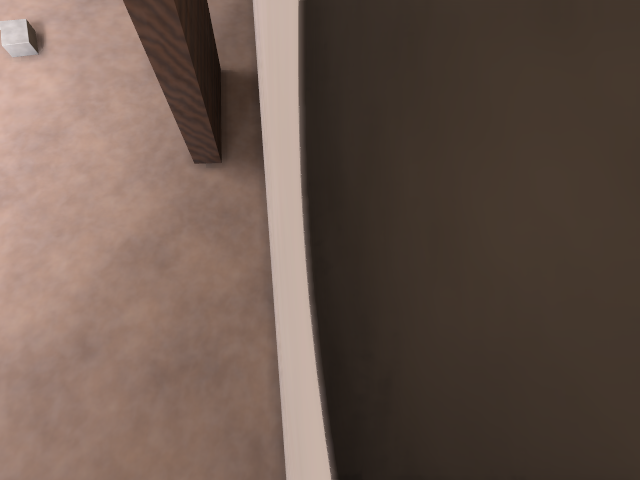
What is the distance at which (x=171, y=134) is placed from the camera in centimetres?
112.3

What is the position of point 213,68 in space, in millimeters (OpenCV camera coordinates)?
(-394, -634, 1064)

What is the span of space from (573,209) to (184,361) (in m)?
0.977

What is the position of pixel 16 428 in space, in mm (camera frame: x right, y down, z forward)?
(-785, 488, 744)

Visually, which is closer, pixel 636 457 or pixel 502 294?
pixel 636 457

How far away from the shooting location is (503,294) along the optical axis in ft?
0.343

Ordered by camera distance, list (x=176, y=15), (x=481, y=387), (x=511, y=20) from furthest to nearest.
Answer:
(x=176, y=15) > (x=481, y=387) > (x=511, y=20)

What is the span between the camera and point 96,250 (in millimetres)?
929

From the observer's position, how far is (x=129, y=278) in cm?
91.3

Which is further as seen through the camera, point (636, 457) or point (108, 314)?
point (108, 314)

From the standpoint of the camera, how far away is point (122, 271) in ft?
3.010

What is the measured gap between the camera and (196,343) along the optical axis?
873mm

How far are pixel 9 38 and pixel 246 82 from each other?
898 millimetres

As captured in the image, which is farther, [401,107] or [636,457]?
[401,107]

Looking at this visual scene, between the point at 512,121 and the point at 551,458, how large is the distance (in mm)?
108

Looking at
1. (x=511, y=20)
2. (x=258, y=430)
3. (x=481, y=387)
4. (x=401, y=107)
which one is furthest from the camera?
(x=258, y=430)

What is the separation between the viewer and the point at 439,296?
0.475 feet

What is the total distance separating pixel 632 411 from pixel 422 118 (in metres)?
0.133

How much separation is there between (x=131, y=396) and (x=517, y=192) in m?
1.027

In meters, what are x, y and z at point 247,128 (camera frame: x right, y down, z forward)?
(-0.298, -0.458, 1.183)

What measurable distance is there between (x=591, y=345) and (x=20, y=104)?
164.7cm

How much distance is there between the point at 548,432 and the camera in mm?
91

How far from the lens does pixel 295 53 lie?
18mm
